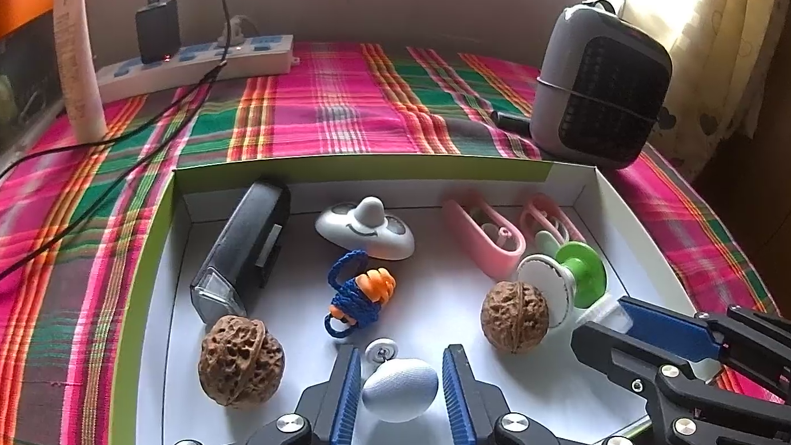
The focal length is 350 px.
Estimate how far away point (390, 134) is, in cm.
24.0
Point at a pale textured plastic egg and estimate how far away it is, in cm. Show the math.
Location: (399, 388)
Opposite edges: (362, 389), (438, 391)
Size in pixels = √((438 - 362)² + (391 - 389)²) = 76 px
Real size ≈ 2.4 cm
Distance from the camera = focal length × real size / size in pixels = 350 × 2.4 / 76 = 11.1 cm
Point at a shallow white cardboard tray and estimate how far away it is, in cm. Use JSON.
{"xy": [618, 203], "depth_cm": 17.8}
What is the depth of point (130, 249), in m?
0.144
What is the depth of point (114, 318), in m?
0.121
